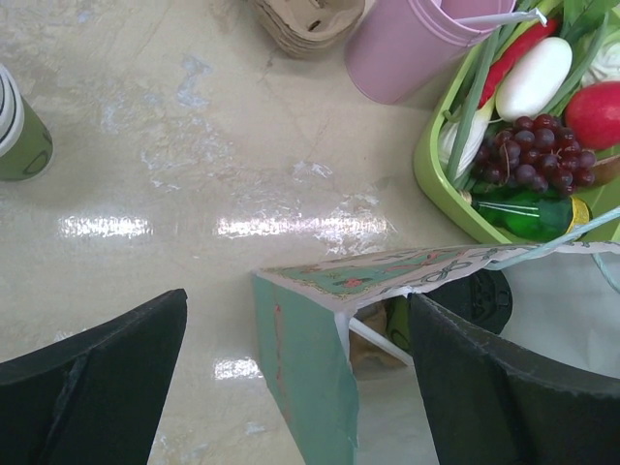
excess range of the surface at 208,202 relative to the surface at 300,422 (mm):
163
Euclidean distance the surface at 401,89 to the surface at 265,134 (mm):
162
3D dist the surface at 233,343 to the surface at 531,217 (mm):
375
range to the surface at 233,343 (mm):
392
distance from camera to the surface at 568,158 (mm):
419
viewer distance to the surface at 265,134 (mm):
418
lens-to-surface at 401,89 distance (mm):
428
